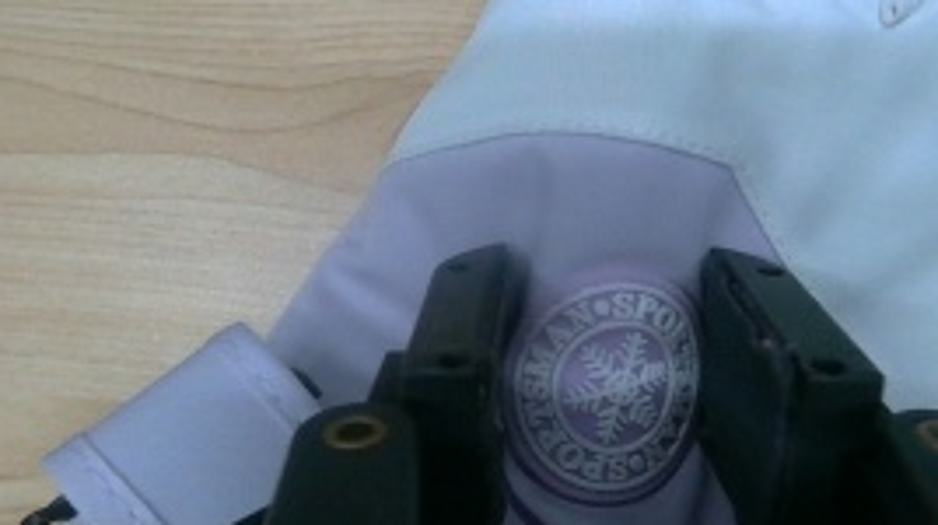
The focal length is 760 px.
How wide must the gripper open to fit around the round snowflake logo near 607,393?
roughly 2.3 cm
